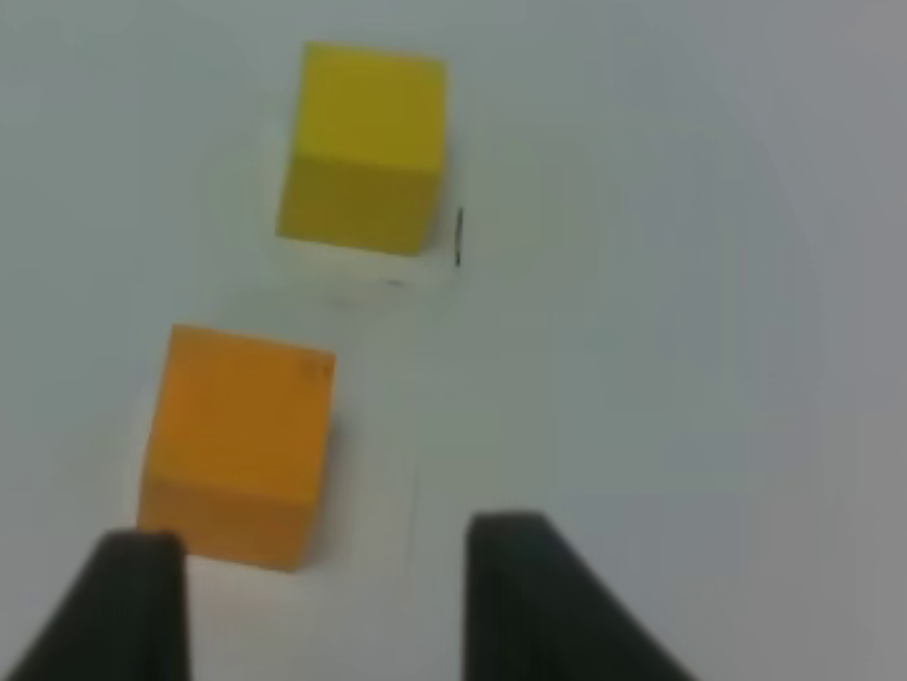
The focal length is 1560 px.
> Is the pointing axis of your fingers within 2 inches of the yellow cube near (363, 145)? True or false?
False
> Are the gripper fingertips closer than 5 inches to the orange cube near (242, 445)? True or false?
False
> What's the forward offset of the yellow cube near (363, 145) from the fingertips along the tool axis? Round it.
11 inches
